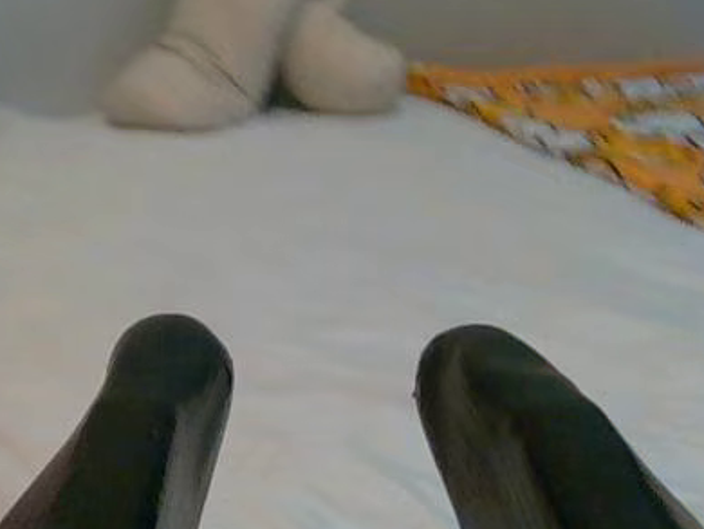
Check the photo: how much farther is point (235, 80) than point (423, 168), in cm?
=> 14.6 cm
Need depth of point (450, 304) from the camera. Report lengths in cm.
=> 59.5 cm
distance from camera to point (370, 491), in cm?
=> 37.4 cm
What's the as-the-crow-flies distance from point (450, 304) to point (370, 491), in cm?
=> 24.5 cm
